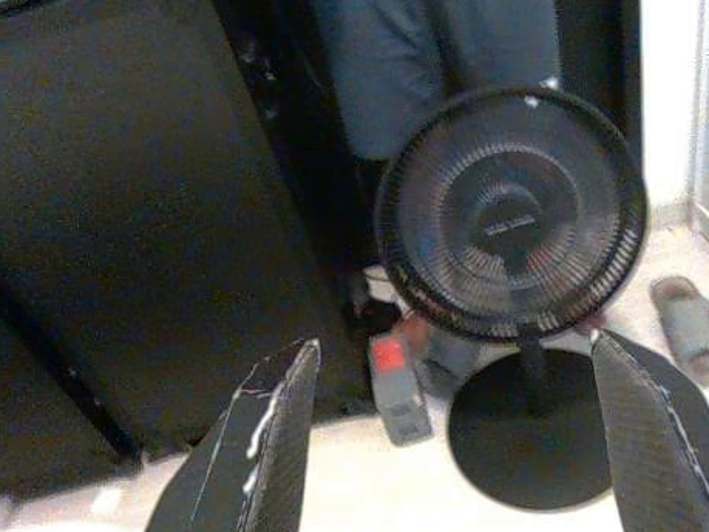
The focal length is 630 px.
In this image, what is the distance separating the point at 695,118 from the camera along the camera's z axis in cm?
114.6

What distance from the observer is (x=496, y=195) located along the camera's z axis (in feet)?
2.486

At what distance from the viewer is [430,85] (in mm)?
963

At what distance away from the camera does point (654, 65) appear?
111.8 centimetres

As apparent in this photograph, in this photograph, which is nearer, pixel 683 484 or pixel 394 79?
pixel 683 484

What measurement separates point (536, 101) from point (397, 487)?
64.7 centimetres

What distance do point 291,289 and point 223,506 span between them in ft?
2.858

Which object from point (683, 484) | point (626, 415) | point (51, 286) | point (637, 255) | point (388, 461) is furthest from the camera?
point (388, 461)

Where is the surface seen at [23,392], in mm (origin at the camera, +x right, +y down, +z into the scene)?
(-500, 191, 1010)

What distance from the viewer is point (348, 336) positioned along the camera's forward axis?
1021 millimetres

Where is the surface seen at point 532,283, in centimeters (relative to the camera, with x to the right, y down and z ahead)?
(22.7, 2.3, 79.5)

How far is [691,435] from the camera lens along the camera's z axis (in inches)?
3.04

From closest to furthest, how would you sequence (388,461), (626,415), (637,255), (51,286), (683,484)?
(683,484) < (626,415) < (637,255) < (51,286) < (388,461)

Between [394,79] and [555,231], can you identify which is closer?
[555,231]

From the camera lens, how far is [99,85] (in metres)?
0.759

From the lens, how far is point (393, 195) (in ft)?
2.509

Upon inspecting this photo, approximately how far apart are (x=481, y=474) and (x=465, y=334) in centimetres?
30.1

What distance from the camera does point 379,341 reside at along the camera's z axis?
112.4cm

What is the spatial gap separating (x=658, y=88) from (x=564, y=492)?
0.753m

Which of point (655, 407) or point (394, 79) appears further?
point (394, 79)

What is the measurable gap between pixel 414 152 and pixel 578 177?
0.202 meters

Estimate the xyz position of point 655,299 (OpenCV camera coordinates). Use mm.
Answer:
(559, 62, 1133)
